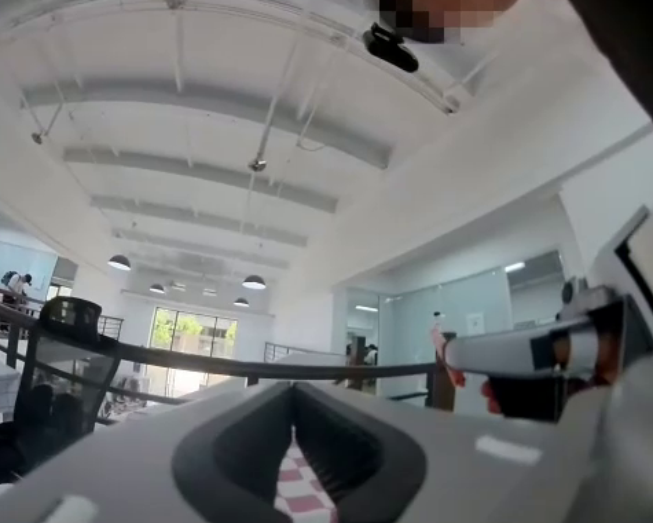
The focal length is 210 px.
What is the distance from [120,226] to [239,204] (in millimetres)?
3636

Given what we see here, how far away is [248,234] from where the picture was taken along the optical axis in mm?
4624

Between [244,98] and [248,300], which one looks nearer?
[244,98]

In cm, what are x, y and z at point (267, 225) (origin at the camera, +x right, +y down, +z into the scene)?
(-136.2, -87.4, 470.1)

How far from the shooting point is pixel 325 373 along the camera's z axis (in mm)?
1027

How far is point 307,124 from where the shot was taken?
2124 mm

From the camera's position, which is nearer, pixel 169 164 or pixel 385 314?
pixel 169 164

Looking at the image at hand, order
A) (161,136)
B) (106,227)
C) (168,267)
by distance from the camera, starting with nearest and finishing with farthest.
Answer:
(161,136)
(106,227)
(168,267)

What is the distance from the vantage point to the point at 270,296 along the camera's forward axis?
6.38 metres

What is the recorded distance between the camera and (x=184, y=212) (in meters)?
3.98

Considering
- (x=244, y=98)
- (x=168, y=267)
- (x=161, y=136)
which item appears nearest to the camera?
(x=244, y=98)

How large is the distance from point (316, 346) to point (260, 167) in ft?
11.25

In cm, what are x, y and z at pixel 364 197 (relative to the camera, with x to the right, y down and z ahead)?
(65.0, -105.8, 344.1)

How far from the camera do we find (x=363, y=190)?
3.50 meters

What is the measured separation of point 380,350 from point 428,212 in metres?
3.15

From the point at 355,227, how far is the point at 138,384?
25.686ft

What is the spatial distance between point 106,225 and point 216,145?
409.3 cm

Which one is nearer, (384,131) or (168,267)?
(384,131)

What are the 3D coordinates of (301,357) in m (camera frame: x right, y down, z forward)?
(-0.285, 1.208, 2.443)

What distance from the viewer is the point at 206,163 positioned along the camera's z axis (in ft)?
9.67

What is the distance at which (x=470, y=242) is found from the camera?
336.7cm

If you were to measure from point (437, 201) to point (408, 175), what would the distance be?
2.128 ft

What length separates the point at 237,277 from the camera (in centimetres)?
609.0
